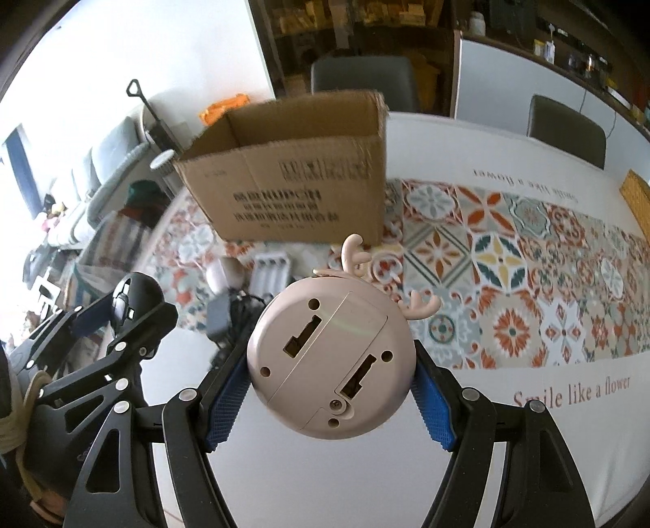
Looking at pixel (367, 476) and pixel (312, 124), the camera sits closer to pixel (367, 476).
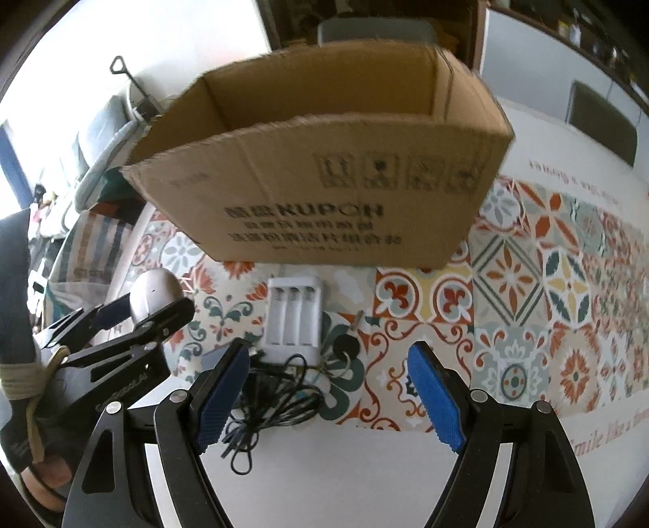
Looking at pixel (302, 159) and pixel (207, 247), the camera sits closer to pixel (302, 159).
